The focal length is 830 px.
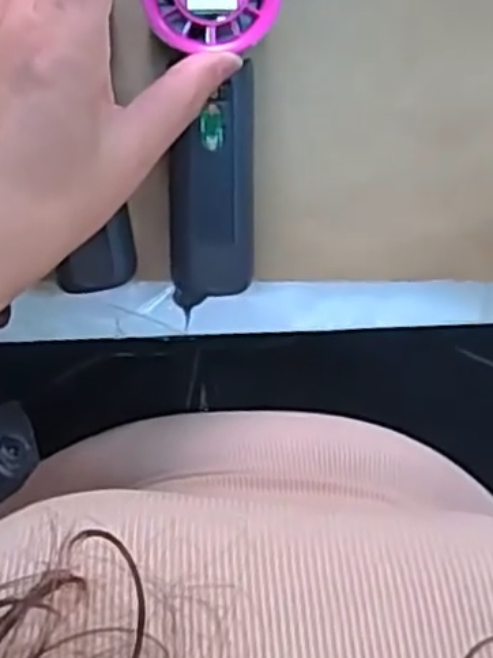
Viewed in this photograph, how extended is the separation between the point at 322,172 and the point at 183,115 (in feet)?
0.340

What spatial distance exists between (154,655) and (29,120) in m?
0.157

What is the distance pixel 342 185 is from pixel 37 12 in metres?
0.182

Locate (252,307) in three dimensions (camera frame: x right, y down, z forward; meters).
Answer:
(0.003, -0.011, 0.402)

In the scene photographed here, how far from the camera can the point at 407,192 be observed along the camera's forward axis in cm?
38.9

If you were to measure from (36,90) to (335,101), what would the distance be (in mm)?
173

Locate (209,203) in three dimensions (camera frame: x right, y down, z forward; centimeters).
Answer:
(-1.6, -5.4, 35.1)

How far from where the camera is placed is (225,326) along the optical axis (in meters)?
0.403

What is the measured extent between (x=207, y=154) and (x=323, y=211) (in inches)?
2.93

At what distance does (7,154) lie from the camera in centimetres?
26.1

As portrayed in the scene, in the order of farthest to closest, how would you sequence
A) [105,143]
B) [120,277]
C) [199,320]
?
1. [199,320]
2. [120,277]
3. [105,143]

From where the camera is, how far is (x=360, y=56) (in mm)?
378

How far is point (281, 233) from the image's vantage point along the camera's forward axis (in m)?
0.396

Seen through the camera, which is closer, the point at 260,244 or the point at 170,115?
the point at 170,115

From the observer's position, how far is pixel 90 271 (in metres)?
0.355

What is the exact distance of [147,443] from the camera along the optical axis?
1.241ft

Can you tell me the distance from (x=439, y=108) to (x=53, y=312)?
0.666ft

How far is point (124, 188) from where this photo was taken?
29.3 cm

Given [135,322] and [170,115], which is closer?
[170,115]

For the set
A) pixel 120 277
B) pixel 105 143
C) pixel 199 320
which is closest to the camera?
pixel 105 143

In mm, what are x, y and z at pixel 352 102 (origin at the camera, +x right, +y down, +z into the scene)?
(50, -107, 383)

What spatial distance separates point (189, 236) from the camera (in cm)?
35.5

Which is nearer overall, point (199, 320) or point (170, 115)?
point (170, 115)
